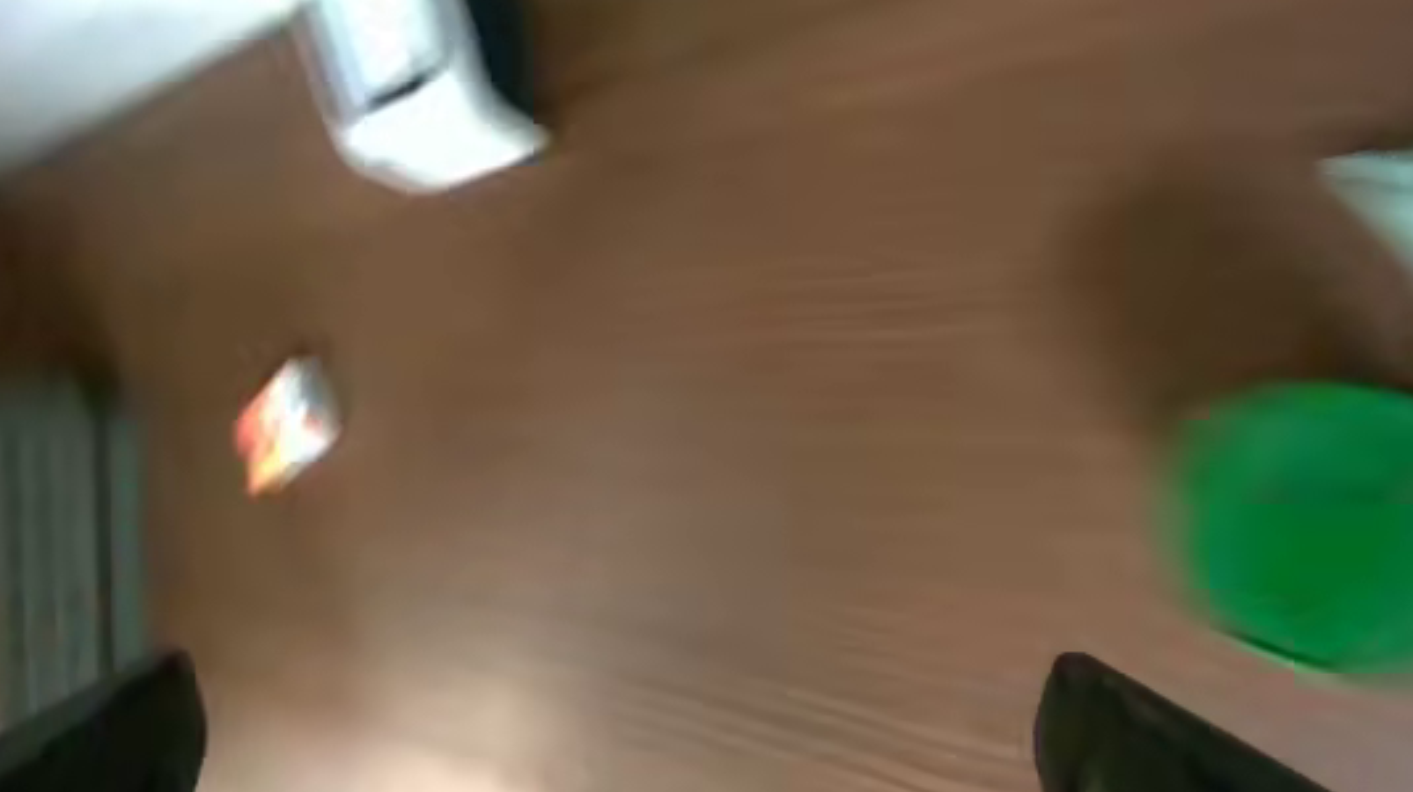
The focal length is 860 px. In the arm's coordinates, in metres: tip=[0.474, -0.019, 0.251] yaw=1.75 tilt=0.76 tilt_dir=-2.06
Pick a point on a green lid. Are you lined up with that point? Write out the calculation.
Green lid: at (1319, 463)
Going straight down, the gripper lands at: (1050, 495)
Gap right in the picture ≈ 0.070 m
Gap up in the picture ≈ 0.020 m
Picture right, in the arm's axes = (cos(yaw), sin(yaw)) = (cos(1.75), sin(1.75)) = (-0.178, 0.984)
Picture up, in the arm's axes = (-sin(yaw), cos(yaw)) = (-0.984, -0.178)
Move = gap right · picture right + gap up · picture up = 0.070 · (-0.178, 0.984) + 0.020 · (-0.984, -0.178) = (-0.032, 0.065) m
Goal = tip + move = (0.474, -0.019) + (-0.032, 0.065) = (0.442, 0.046) m
Length of the move = √((-0.032)² + 0.065²) = 0.072 m
Lined up (within 0.02 m)? 0.072 ≥ 0.02, so no
